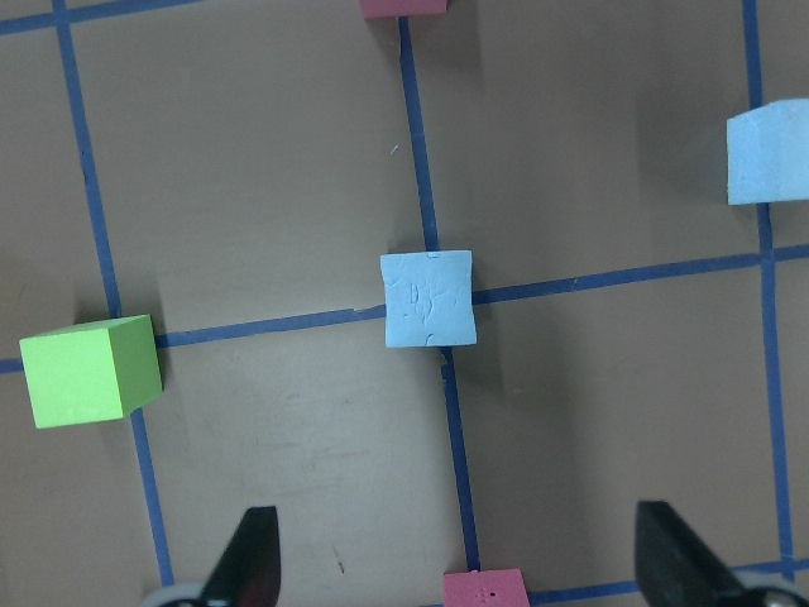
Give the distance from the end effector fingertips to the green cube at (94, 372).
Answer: around 322 mm
